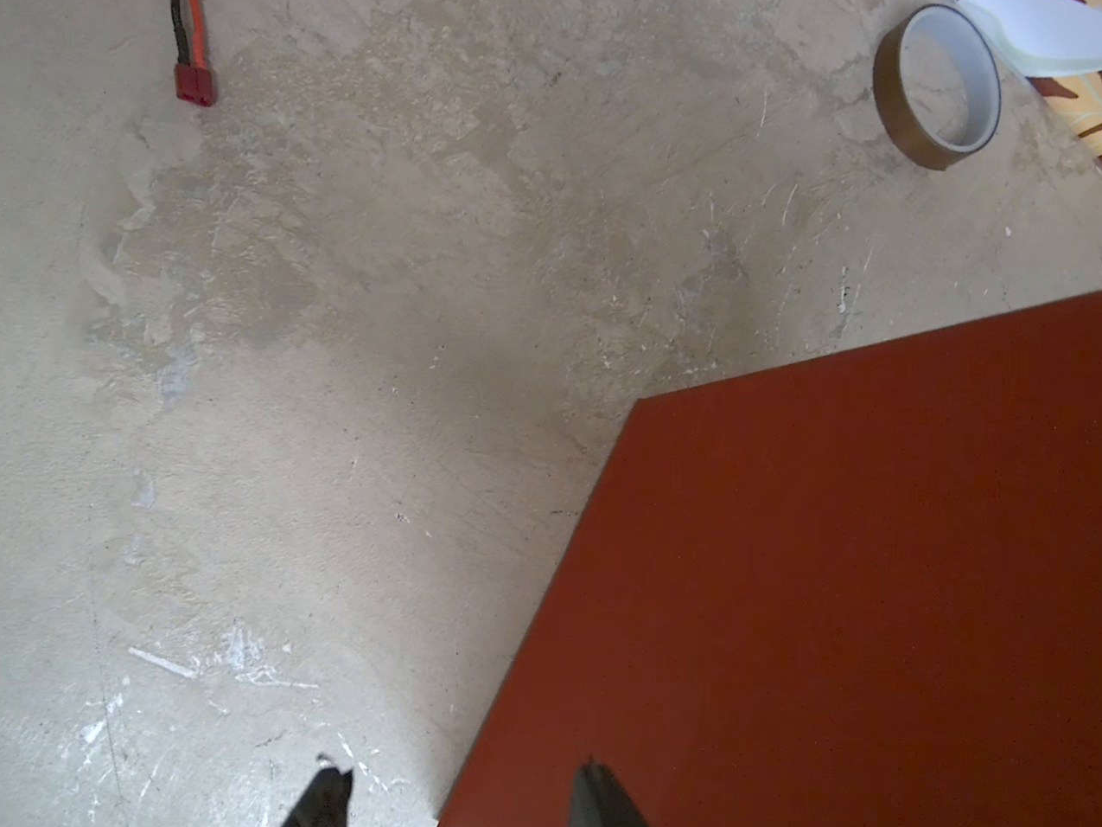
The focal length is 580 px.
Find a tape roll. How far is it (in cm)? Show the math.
Location: (934, 22)
Opposite edges: (901, 24), (973, 152)
Size in pixels = √((973 - 901)² + (152 - 24)²) = 147 px
True size ≈ 8.6 cm
Depth = focal length · true size / size in pixels = 580 · 8.6 / 147 = 33.9 cm
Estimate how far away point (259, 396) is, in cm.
24.4
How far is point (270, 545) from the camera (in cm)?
24.3
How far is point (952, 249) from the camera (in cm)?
36.5
